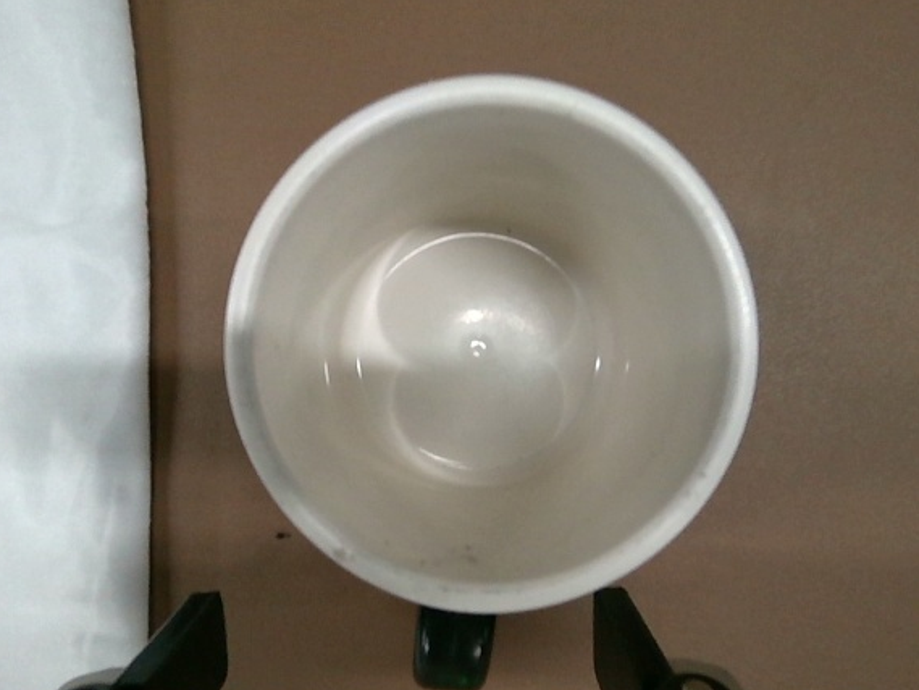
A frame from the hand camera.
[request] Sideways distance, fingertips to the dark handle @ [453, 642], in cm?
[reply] 1.1 centimeters to the right, roughly.
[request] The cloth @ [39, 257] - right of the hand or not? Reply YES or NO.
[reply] NO
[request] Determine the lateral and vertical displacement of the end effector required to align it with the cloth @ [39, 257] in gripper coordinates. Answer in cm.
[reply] The gripper should go 11.7 centimeters to the left and 9.2 centimeters up.
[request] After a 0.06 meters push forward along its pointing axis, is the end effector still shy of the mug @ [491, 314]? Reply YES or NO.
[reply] NO
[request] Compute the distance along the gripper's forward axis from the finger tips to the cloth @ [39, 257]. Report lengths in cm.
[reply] The cloth @ [39, 257]: 4.1 centimeters.
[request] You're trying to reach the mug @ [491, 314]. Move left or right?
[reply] Right, as far as I can tell.
